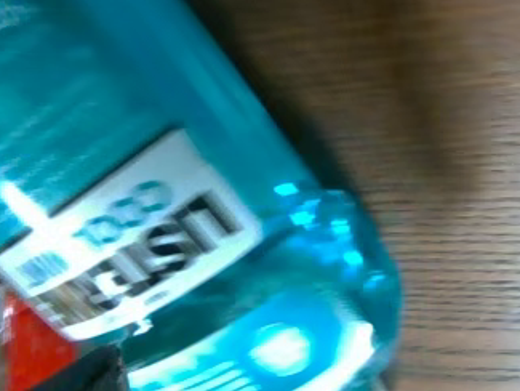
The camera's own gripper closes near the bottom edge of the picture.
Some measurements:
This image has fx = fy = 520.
Prompt: Hey, is the hand aimed at the bottle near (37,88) to within about 0.03 m?
A: Yes
B: No
Response: B

Prompt: distance from camera to the bottle?
A: 0.03 m
B: 0.14 m
C: 0.05 m
D: 0.09 m
Response: D

